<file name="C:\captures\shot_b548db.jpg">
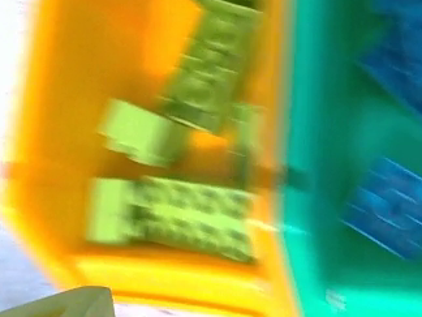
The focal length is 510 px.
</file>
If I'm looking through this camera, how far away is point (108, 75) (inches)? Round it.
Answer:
10 in.
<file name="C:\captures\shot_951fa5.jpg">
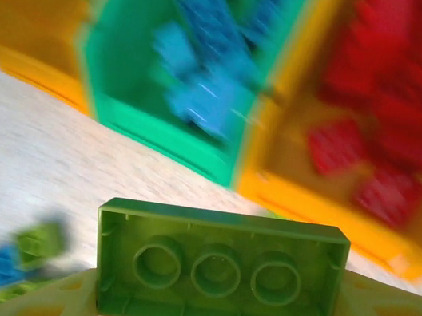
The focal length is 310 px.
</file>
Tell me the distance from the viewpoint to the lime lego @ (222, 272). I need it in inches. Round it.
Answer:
3 in.
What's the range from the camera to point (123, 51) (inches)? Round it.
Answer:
9 in.
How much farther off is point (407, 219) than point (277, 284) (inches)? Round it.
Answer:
4 in.
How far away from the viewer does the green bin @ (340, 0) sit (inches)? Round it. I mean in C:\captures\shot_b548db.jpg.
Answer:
8 in.
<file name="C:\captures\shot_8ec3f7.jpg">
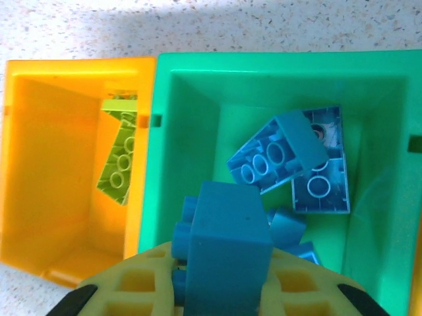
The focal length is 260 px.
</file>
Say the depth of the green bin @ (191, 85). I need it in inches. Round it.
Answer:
6 in.
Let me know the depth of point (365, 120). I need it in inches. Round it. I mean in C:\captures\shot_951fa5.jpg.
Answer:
8 in.
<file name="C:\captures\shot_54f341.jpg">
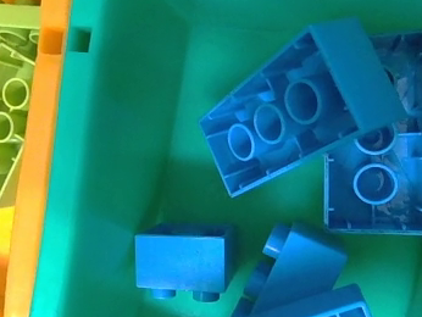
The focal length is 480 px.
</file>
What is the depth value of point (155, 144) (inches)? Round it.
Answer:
7 in.
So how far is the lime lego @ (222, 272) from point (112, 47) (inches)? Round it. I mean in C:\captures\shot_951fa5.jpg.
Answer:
7 in.
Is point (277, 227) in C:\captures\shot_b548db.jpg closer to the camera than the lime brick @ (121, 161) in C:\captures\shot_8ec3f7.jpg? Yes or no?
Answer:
Yes.
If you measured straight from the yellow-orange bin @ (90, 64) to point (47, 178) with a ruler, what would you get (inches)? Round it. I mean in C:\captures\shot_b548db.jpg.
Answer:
2 in.
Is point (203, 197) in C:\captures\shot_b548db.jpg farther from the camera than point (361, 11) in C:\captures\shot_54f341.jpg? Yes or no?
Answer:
Yes.
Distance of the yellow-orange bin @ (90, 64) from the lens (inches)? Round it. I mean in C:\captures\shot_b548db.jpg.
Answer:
10 in.
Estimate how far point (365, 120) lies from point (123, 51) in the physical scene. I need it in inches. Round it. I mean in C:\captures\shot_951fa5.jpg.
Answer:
7 in.
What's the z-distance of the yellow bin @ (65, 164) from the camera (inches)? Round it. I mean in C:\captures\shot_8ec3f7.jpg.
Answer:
9 in.
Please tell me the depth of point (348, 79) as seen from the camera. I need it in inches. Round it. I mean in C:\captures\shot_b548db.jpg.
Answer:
8 in.
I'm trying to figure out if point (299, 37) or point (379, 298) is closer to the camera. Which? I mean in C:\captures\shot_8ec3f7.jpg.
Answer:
Point (379, 298).
